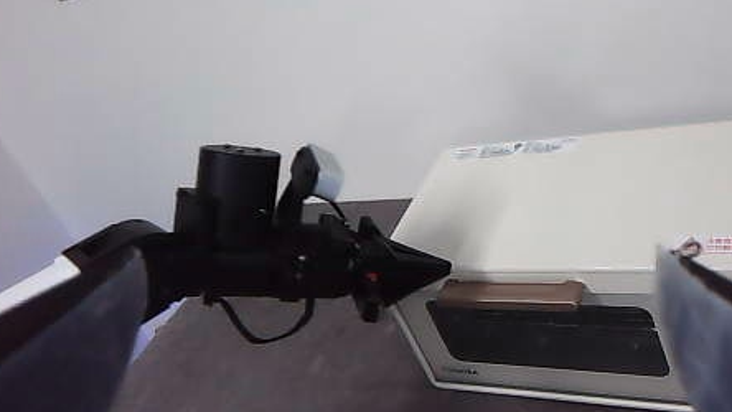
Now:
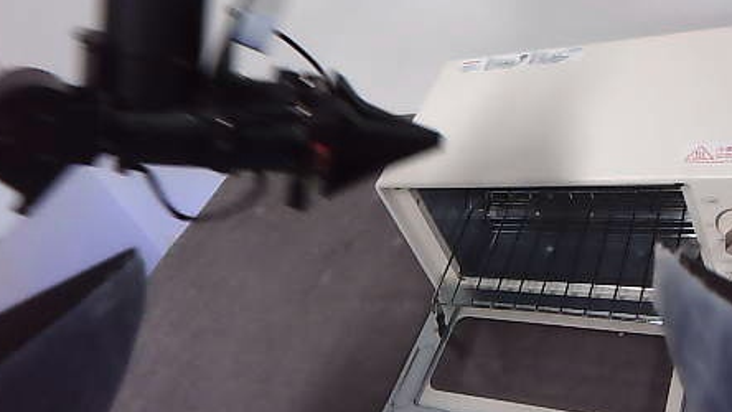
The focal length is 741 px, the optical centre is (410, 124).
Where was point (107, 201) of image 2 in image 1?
hidden
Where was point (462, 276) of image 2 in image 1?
[457, 365]
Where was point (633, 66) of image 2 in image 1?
[625, 158]
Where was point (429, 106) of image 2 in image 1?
[426, 195]
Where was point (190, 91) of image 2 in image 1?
moved
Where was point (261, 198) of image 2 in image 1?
hidden
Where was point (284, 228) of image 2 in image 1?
[276, 312]
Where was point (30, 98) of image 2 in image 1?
moved
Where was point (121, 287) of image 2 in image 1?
on the gripper
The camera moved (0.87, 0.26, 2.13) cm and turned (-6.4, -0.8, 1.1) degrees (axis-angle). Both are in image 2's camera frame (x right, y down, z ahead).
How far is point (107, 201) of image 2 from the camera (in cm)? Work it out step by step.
Same point in image 1: hidden, so can't triangulate
Estimated depth ≈ 169.3 cm
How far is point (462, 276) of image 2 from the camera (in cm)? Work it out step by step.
Same point in image 1: (457, 365)
Lens distortion: small
With the camera's turn undone = (457, 365) rotated by (6.4, 0.8, -1.1) degrees = (470, 276)
Shift in x = 470 - 462 = 8 px, too small to triangulate
Estimated depth ≈ 78.4 cm
